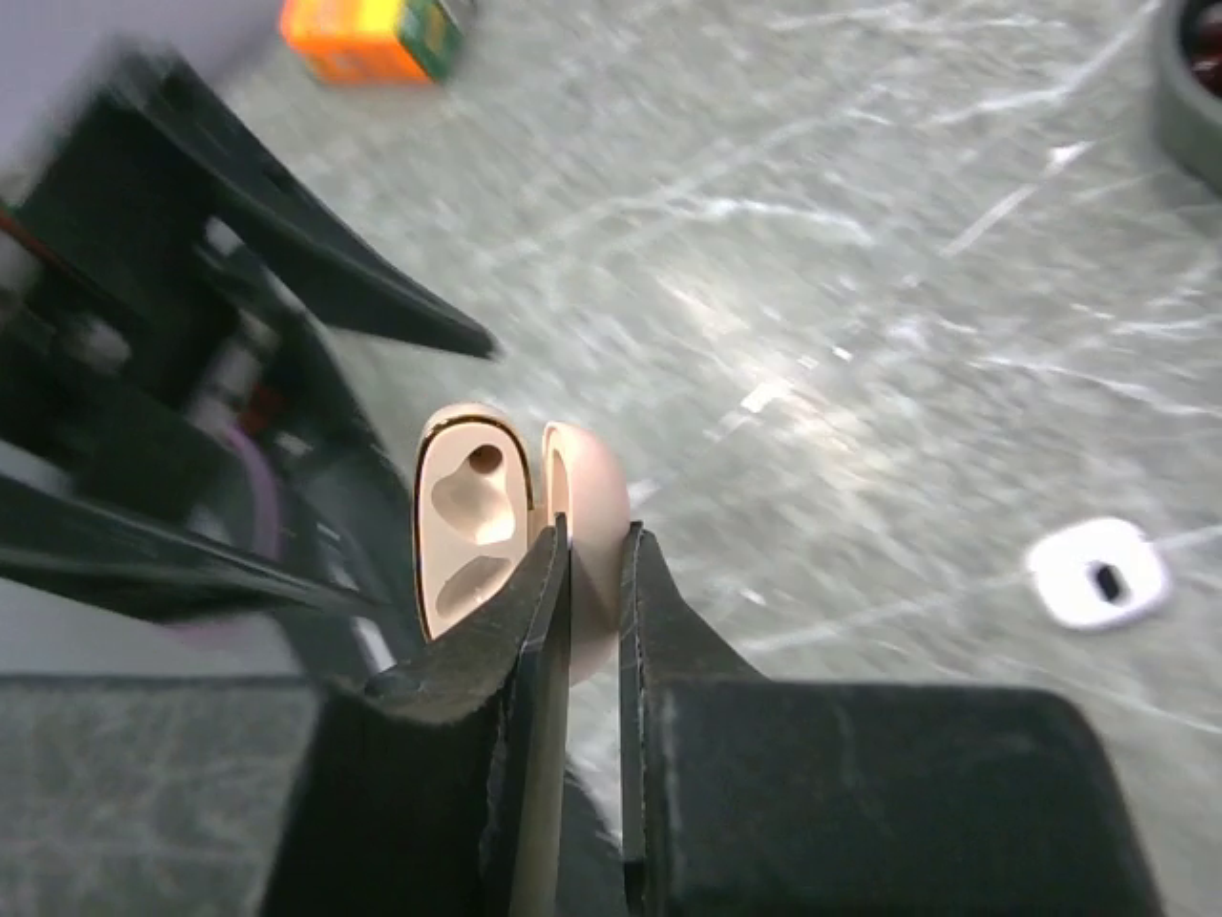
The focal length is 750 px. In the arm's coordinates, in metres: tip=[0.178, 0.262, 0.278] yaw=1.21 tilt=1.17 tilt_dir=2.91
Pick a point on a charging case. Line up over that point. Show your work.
Charging case: pixel (482, 520)
Where the gripper would land: (598, 547)
Offset right in the picture ~ -0.021 m
Offset up in the picture ~ 0.005 m
Picture right, in the arm's axes = (cos(yaw), sin(yaw)) = (cos(1.21), sin(1.21)) = (0.353, 0.936)
Picture up, in the arm's axes = (-sin(yaw), cos(yaw)) = (-0.936, 0.353)
Move = offset right * picture right + offset up * picture up = -0.021 * (0.353, 0.936) + 0.005 * (-0.936, 0.353) = (-0.012, -0.018) m
Target = tip + move = (0.178, 0.262) + (-0.012, -0.018) = (0.166, 0.244) m
Length of the move = sqrt((-0.012)**2 + (-0.018)**2) = 0.022 m
Lined up already (within 0.02 m)? 0.022 >= 0.02, so no
